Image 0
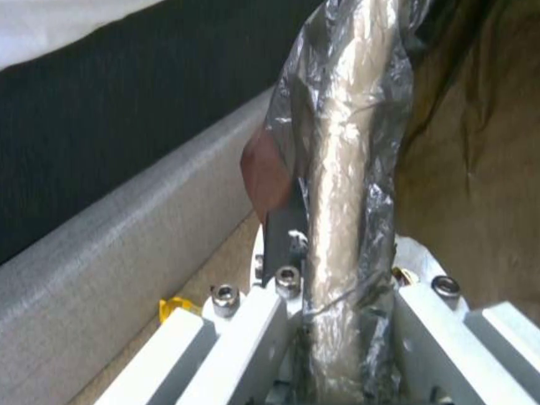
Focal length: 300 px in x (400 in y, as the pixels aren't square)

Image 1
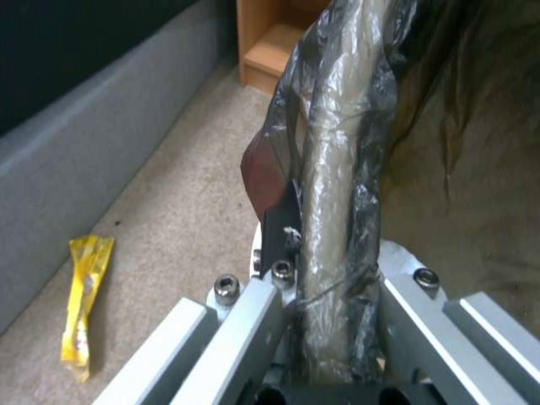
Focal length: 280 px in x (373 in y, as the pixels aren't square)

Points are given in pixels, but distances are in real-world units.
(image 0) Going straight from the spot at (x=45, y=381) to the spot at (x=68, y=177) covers 0.187 m.
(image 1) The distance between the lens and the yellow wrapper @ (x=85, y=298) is 0.412 m.
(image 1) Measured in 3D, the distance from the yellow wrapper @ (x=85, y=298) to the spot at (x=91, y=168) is 0.166 m.
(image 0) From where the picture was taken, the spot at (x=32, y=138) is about 0.250 m away.
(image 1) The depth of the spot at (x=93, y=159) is 0.468 m.
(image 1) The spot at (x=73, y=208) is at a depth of 0.459 m.
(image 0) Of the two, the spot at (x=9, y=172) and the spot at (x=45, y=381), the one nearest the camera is the spot at (x=9, y=172).
